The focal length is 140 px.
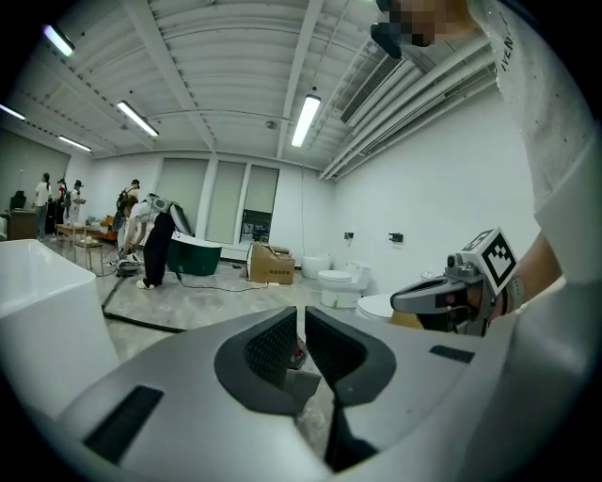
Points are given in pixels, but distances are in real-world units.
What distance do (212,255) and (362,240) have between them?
8.405ft

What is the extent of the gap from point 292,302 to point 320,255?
1.66 m

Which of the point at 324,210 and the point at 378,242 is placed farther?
the point at 324,210

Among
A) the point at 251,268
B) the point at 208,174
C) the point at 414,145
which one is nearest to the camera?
the point at 414,145

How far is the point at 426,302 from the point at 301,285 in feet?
8.11

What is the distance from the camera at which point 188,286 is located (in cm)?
161.8

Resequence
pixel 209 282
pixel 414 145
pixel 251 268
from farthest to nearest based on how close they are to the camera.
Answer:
pixel 251 268, pixel 209 282, pixel 414 145

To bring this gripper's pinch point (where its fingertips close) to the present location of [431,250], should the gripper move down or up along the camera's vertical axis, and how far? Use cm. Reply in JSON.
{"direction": "down", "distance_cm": 7.3}

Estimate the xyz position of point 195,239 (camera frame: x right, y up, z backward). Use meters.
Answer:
(-1.915, -0.018, -2.289)

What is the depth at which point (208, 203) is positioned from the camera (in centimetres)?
314.8

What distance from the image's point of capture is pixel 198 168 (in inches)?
121.04

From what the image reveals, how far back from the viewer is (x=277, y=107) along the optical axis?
1.79 meters

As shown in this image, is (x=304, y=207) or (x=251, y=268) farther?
(x=304, y=207)

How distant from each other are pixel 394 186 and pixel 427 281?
207.6 centimetres

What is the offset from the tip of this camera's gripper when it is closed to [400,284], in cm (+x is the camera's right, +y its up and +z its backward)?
(120.2, -50.1, -134.5)

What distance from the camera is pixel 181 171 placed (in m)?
2.97

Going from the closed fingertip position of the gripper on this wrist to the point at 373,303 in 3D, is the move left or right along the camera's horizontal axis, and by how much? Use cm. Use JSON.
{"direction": "right", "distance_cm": 57.0}

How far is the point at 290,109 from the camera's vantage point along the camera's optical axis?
1648 mm

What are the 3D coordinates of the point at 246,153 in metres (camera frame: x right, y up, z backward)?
(-1.284, 2.086, -3.091)

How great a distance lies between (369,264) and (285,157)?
304.5 cm

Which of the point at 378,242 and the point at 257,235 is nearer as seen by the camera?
the point at 378,242

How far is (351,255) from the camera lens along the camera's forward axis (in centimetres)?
256.7

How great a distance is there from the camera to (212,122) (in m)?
2.13

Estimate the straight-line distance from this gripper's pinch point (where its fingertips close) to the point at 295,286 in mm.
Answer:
2444

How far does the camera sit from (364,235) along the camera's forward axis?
7.497ft

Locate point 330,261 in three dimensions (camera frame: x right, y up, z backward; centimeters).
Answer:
(70.5, -50.8, -312.6)

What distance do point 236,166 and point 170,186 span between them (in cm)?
192.7
